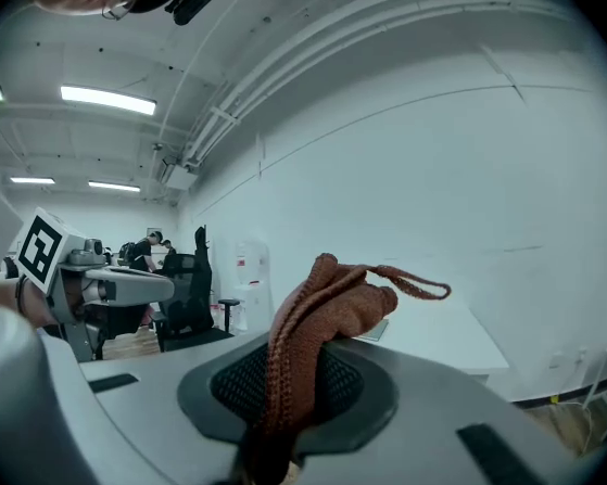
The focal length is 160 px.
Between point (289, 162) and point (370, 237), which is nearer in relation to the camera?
point (370, 237)

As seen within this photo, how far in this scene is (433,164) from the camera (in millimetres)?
849

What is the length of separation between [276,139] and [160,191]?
4.31 meters

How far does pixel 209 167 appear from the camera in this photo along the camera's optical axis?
3.10 meters

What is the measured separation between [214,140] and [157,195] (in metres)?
3.73

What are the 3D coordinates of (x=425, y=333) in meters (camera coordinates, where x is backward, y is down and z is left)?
(-0.793, 0.546, -0.752)

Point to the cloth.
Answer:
[325, 304]

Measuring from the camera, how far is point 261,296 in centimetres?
157.8

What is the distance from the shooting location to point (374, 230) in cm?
107.9

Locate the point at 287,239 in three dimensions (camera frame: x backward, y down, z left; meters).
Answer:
(-1.562, -0.032, 0.156)

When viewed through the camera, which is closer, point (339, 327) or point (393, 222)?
point (339, 327)

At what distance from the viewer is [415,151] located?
920mm

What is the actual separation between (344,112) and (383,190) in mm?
857

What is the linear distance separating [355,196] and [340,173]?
25.3cm

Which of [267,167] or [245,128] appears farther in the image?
[245,128]

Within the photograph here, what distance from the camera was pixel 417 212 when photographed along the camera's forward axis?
2.990ft

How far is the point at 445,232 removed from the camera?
0.80 meters

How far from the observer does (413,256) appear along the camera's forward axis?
35.72 inches
